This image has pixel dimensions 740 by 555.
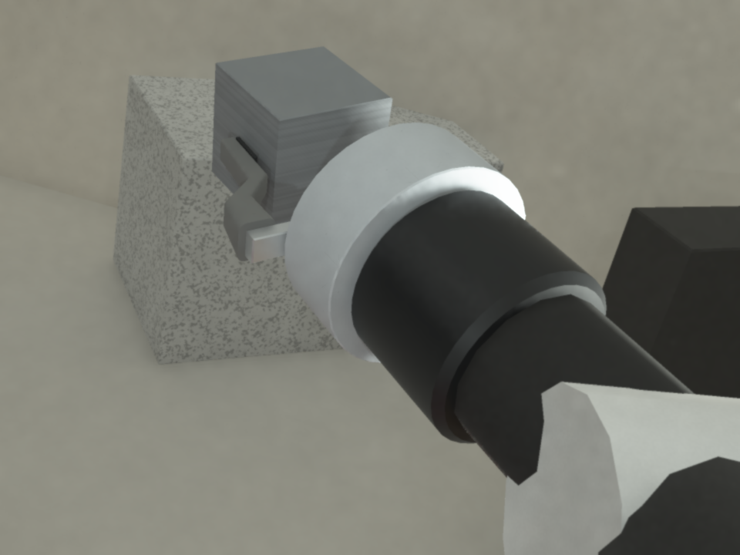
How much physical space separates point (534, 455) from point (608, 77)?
96.32 inches

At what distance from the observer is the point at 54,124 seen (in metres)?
2.955

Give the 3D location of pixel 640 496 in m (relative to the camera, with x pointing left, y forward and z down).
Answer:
(-0.061, 0.217, 0.049)

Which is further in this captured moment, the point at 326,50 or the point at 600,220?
the point at 600,220

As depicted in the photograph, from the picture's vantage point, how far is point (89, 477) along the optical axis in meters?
1.990

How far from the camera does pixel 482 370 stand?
0.279 metres

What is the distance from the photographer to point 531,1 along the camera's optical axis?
8.263ft

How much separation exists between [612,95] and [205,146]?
111.3 centimetres

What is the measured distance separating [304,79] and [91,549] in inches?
64.41

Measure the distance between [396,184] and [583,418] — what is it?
10.5 cm

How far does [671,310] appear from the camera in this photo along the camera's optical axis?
1.785 metres

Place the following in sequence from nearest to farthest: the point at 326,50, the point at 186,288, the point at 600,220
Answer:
1. the point at 326,50
2. the point at 186,288
3. the point at 600,220

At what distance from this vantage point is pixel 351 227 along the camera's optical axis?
308 mm

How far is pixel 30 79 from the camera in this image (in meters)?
2.903

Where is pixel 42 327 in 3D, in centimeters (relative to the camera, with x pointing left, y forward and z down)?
(81.8, 240.7, 12.6)

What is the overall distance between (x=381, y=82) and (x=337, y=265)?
2444mm

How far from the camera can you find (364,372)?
252.7 centimetres

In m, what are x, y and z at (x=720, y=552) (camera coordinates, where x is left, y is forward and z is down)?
(-0.063, 0.175, 0.050)

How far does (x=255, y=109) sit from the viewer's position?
1.212ft

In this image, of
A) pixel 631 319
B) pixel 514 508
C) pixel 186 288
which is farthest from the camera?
pixel 186 288

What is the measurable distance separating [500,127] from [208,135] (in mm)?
861
